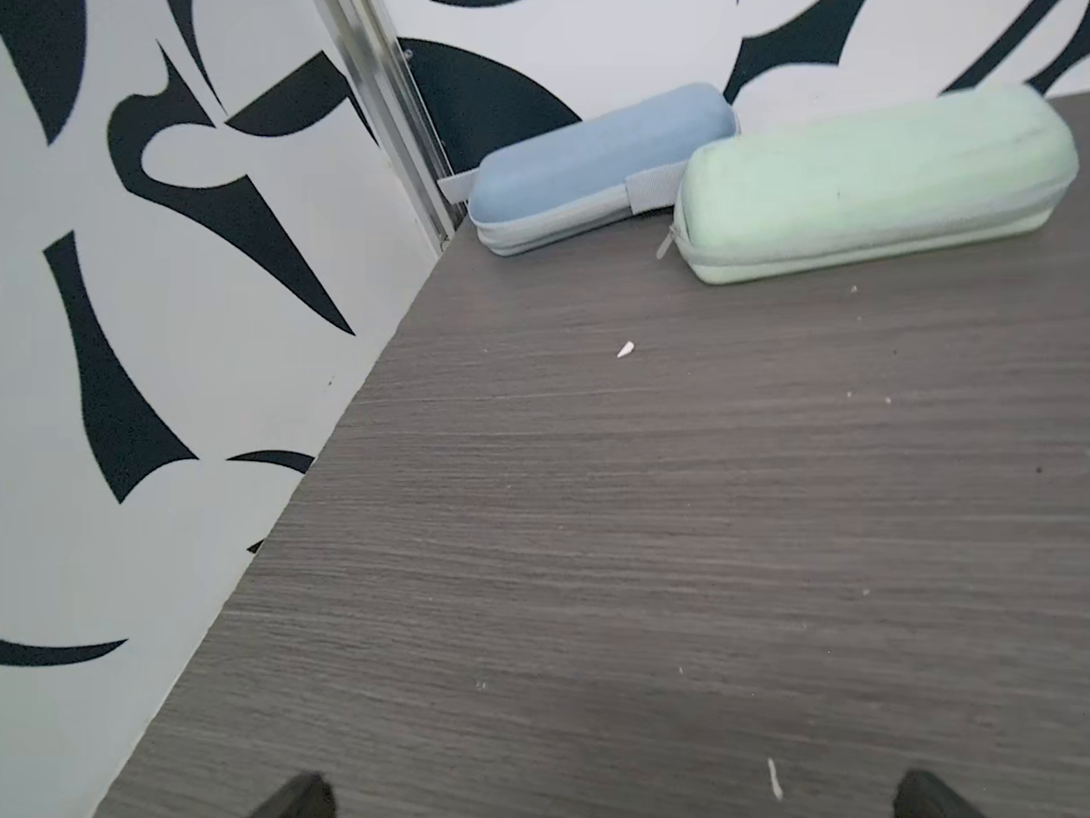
How wide is the pale blue case, so I know how far to open the claw in cm? Write numbers in words.
seven centimetres

What's the physical length of the pale blue case in cm? Write numbers in words.
eighteen centimetres

